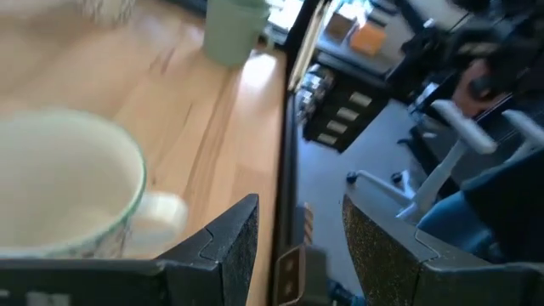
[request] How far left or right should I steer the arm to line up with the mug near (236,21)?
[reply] For the mug near (236,21): 2.5 in left.
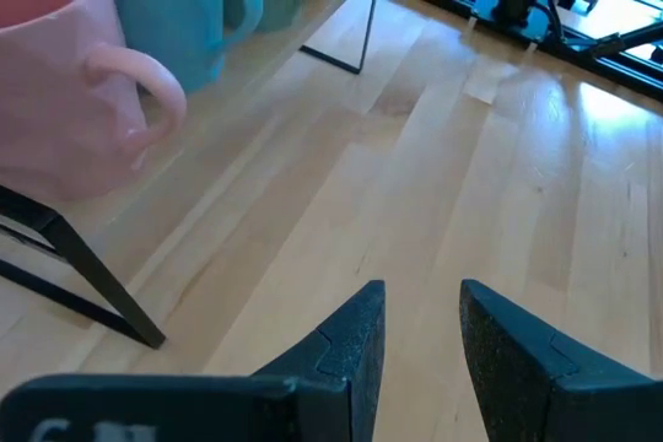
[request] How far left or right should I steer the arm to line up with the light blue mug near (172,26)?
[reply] For the light blue mug near (172,26): 5.1 in left.
